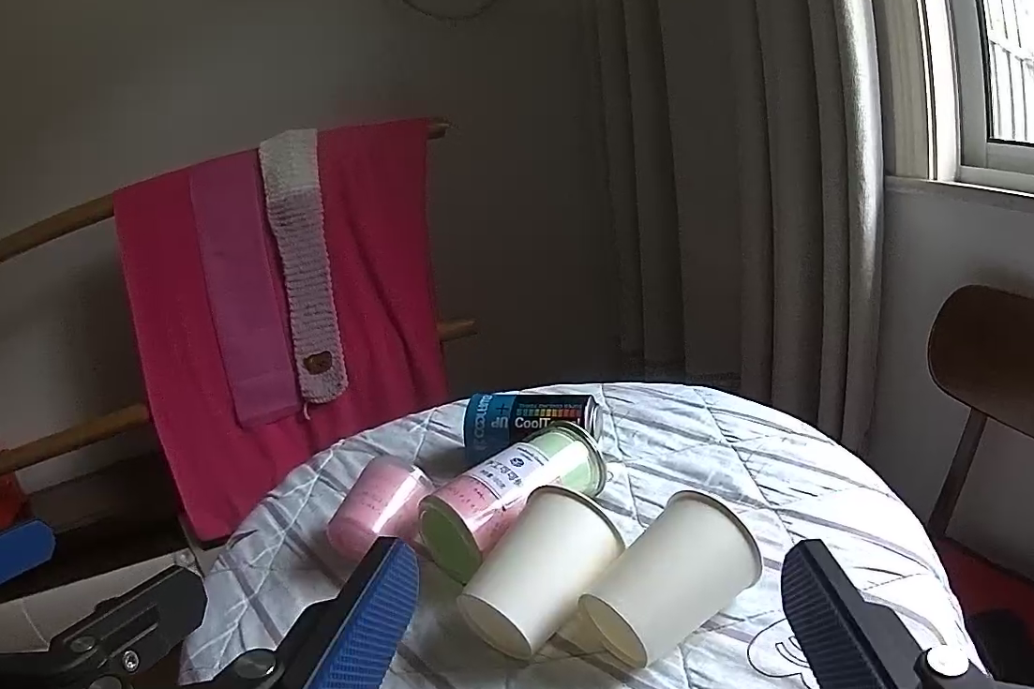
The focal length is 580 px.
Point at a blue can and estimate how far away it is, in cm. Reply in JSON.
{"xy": [501, 421], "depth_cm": 47.9}
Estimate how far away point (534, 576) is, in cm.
29.3
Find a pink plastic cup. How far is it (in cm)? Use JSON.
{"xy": [385, 498], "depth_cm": 37.8}
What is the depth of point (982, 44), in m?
0.685
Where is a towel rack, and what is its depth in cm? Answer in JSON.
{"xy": [130, 417], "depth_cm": 92.1}
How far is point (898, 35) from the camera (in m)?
0.700
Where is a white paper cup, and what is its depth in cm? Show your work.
Pixel: (698, 557)
Endpoints: (599, 631), (738, 519)
Size in the image = √((738 − 599)² + (631 − 519)²) = 179 px
Real size ≈ 9.5 cm
Depth = focal length × real size ÷ size in the image = 580 × 9.5 ÷ 179 = 30.8 cm
